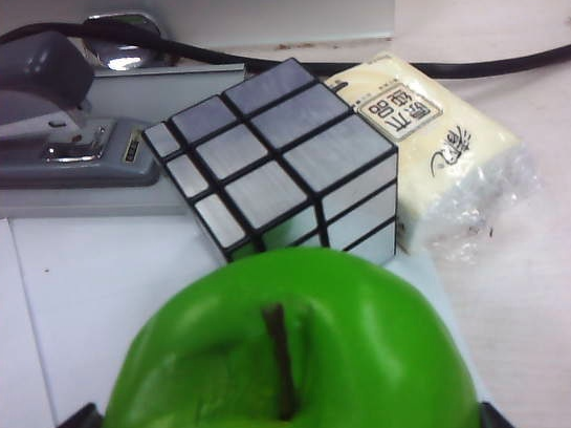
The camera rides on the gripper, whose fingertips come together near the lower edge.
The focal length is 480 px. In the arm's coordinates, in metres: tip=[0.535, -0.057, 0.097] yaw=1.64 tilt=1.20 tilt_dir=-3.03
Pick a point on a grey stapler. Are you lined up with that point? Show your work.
Grey stapler: pixel (66, 115)
Spot straight below the gripper: (288, 409)
Offset right in the picture ≈ -0.098 m
Offset up in the picture ≈ 0.115 m
Picture right, in the arm's axes = (cos(yaw), sin(yaw)) = (cos(1.64), sin(1.64)) = (-0.069, 0.998)
Picture up, in the arm's axes = (-sin(yaw), cos(yaw)) = (-0.998, -0.069)
Move = offset right · picture right + offset up · picture up = -0.098 · (-0.069, 0.998) + 0.115 · (-0.998, -0.069) = (-0.108, -0.106) m
Target = tip + move = (0.535, -0.057) + (-0.108, -0.106) = (0.427, -0.163) m
Distance to move = √((-0.108)² + (-0.106)²) = 0.151 m
Lined up (within 0.02 m)? 0.151 ≥ 0.02, so no
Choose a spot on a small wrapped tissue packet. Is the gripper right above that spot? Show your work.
Small wrapped tissue packet: pixel (443, 152)
Spot straight below the gripper: (288, 409)
Offset right in the picture ≈ 0.044 m
Offset up in the picture ≈ 0.094 m
Picture right, in the arm's axes = (cos(yaw), sin(yaw)) = (cos(1.64), sin(1.64)) = (-0.069, 0.998)
Picture up, in the arm's axes = (-sin(yaw), cos(yaw)) = (-0.998, -0.069)
Move = offset right · picture right + offset up · picture up = 0.044 · (-0.069, 0.998) + 0.094 · (-0.998, -0.069) = (-0.097, 0.037) m
Target = tip + move = (0.535, -0.057) + (-0.097, 0.037) = (0.438, -0.020) m
Distance to move = √((-0.097)² + 0.037²) = 0.104 m
Lined up (within 0.02 m)? 0.104 ≥ 0.02, so no
